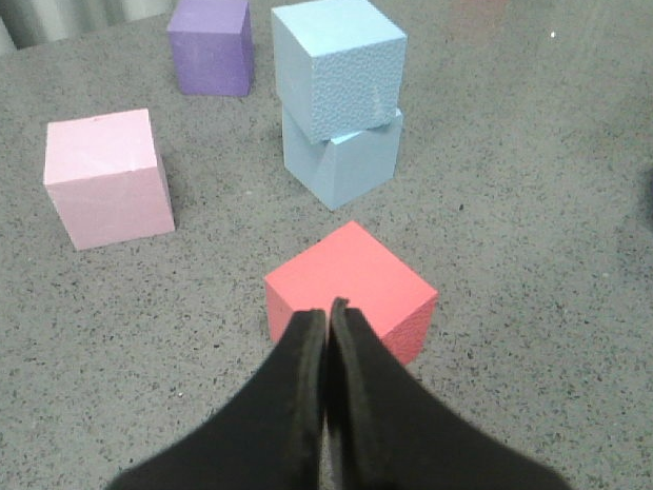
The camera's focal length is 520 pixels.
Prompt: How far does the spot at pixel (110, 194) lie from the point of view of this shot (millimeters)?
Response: Looks like 309 millimeters.

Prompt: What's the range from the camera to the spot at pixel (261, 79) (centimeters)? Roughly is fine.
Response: I'd say 47 centimeters.

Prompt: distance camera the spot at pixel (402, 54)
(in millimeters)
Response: About 297 millimeters from the camera.

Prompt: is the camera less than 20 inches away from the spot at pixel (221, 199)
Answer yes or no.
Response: Yes.

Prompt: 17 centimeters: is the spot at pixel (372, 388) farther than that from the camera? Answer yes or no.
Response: No.

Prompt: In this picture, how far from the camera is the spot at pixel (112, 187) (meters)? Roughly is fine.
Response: 0.31 meters or so.

